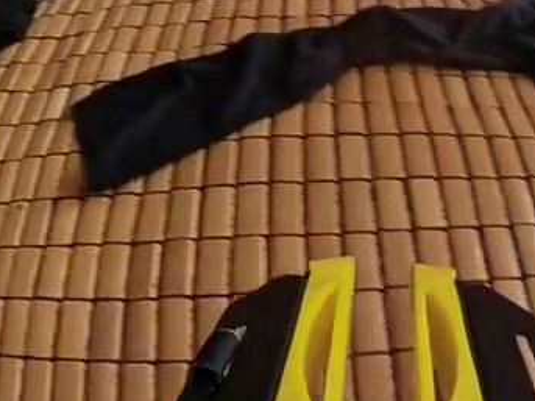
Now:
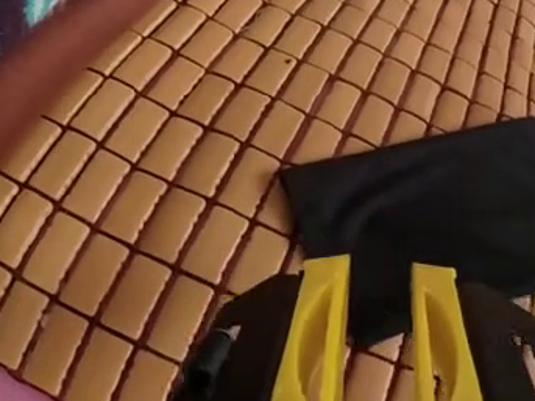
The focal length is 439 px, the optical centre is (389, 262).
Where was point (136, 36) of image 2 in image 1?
out of view
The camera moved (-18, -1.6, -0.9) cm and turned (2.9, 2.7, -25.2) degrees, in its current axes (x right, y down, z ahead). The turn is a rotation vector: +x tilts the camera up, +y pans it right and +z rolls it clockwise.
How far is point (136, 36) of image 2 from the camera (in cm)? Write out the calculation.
In image 1: out of view, so can't triangulate
Depth by eye ≈ 22.1 cm
